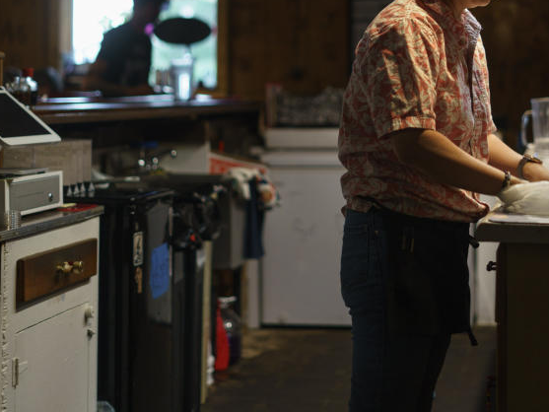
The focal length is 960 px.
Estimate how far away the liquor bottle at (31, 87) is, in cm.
309.2
